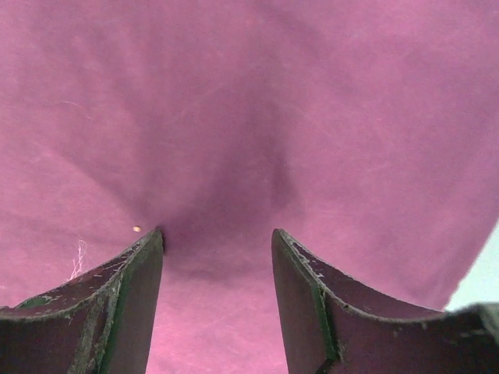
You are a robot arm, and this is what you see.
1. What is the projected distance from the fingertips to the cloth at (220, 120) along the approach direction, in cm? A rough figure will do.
~3 cm
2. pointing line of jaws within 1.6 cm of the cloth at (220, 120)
no
